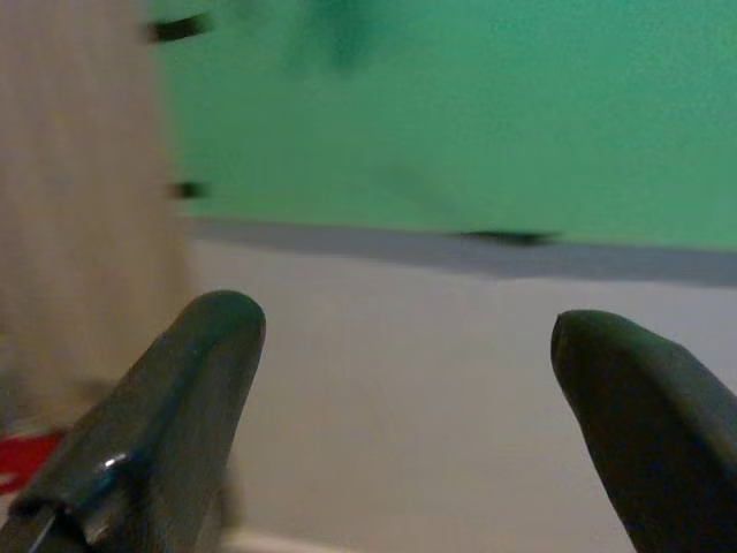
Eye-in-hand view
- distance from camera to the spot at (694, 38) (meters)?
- About 0.368 m
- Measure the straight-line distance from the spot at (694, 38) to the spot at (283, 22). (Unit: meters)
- About 0.335 m
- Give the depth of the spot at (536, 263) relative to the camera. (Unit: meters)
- About 0.468 m
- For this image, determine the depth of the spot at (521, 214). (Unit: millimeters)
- About 443 mm
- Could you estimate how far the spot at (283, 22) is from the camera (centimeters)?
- About 40.0 cm
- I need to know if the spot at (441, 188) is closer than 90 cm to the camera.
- Yep
